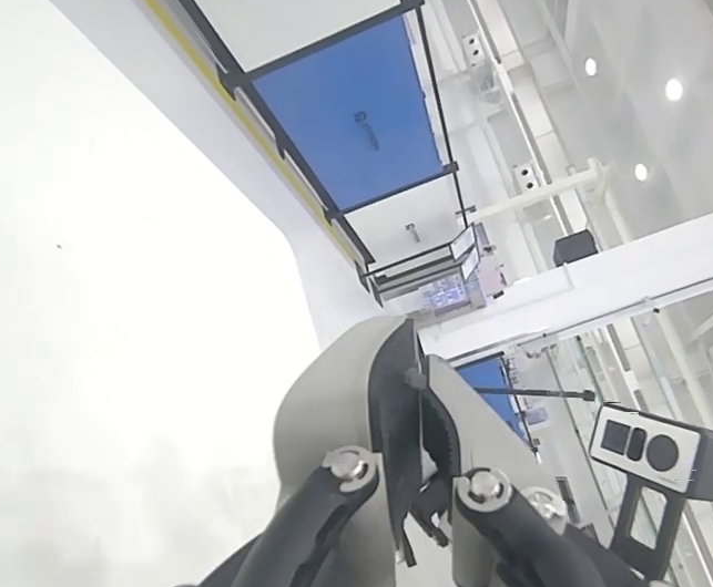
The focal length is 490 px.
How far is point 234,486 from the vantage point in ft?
1.293

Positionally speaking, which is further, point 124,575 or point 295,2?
point 295,2

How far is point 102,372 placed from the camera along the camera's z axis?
308 millimetres

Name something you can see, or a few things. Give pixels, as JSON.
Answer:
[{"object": "zip tie", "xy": [417, 379]}]

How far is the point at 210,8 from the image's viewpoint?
1.803 meters

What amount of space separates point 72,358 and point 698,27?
4.723 m

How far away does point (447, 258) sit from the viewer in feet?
10.577

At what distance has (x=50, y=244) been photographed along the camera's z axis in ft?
1.000

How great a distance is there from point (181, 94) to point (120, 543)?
172.6cm

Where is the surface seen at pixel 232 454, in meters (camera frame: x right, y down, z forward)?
(-0.097, 0.135, 0.408)

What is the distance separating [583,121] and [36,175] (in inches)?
205.20

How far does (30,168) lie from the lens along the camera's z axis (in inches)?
12.27

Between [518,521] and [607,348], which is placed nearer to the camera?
[518,521]

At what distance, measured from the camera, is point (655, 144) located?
409.4cm

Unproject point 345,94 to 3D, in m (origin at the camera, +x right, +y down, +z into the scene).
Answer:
(-0.016, -0.796, 2.118)

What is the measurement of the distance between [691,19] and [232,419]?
15.344ft

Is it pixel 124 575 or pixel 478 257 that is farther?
pixel 478 257

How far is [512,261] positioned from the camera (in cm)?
431.1
